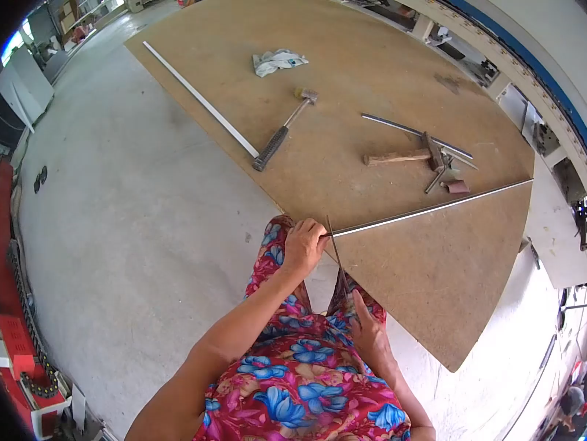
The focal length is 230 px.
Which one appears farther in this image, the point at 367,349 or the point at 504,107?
the point at 504,107

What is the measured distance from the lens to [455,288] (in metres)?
0.45

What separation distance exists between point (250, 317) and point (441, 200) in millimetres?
547

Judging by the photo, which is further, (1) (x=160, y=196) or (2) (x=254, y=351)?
(1) (x=160, y=196)

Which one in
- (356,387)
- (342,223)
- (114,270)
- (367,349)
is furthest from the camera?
(114,270)

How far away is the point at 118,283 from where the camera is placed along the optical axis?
3.043 feet

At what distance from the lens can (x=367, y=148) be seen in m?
0.56

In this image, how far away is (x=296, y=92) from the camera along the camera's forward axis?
1.914ft

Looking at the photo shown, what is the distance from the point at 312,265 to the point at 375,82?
2.142 feet

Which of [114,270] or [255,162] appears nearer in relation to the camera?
[255,162]

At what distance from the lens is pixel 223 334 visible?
33.4cm

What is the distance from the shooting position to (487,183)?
53.6cm

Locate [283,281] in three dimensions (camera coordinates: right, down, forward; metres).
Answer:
(-0.020, 0.113, 0.415)

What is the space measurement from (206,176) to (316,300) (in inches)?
32.02

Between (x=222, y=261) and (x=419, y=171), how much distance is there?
0.86 metres

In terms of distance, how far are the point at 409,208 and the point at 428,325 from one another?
30.0cm

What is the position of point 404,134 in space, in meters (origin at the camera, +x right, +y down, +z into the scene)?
(0.320, -0.254, 0.573)

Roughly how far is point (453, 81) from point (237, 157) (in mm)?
971

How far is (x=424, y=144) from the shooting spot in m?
0.56

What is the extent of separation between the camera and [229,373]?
23.2 centimetres

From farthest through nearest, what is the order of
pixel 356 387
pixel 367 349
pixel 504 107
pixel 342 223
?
pixel 504 107 → pixel 342 223 → pixel 367 349 → pixel 356 387

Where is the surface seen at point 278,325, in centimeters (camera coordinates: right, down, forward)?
(-3.4, 21.0, 42.3)

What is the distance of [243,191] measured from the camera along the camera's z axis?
43.12 inches
